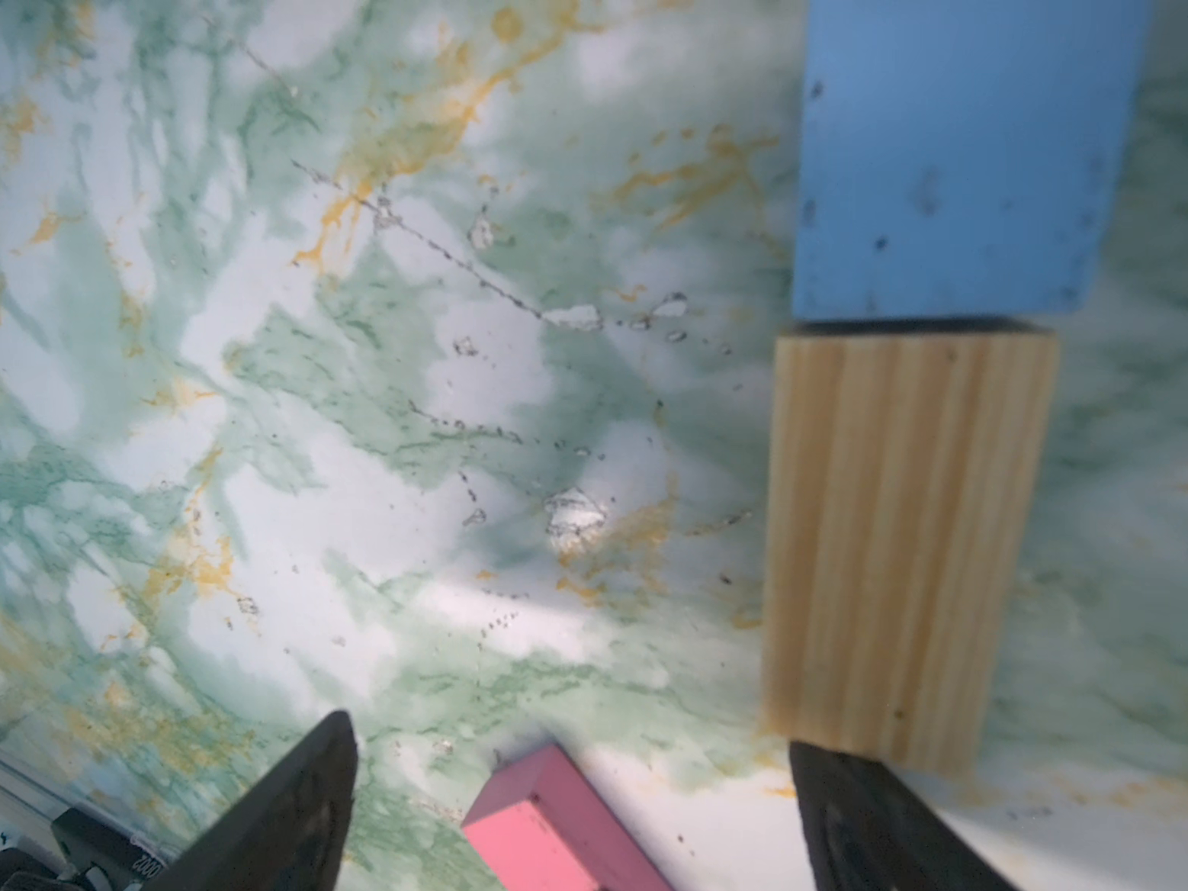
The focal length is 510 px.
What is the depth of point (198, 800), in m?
0.222
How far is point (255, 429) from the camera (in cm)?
13.3
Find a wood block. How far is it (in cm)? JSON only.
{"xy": [909, 417], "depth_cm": 6.3}
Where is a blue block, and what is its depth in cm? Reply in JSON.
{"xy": [964, 100], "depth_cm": 5.2}
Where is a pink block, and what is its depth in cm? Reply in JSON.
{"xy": [543, 831], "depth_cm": 11.2}
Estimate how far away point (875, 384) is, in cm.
6.4
